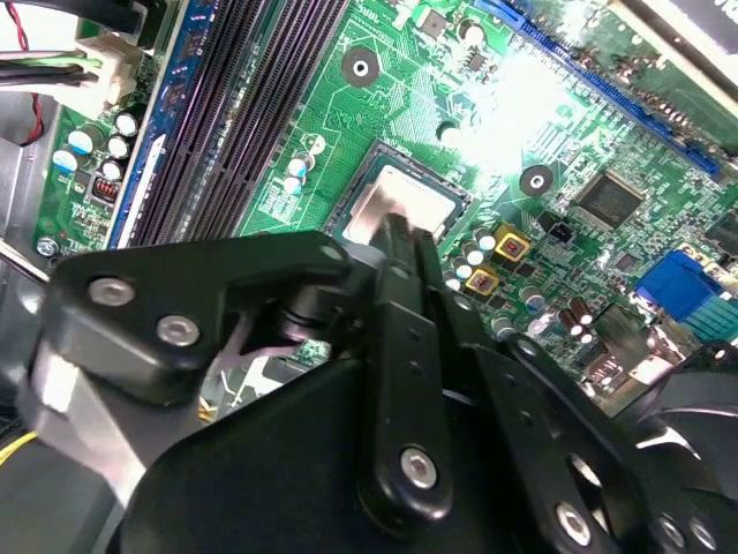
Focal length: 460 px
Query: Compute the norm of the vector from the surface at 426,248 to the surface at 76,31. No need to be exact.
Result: about 13 cm
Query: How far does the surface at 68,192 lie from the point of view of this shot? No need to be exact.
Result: about 17 cm
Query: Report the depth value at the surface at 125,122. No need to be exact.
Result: about 14 cm
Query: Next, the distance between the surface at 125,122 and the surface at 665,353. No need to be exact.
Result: about 21 cm
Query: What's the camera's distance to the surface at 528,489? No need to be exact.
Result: about 7 cm
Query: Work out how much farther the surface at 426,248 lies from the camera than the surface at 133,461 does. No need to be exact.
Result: about 9 cm
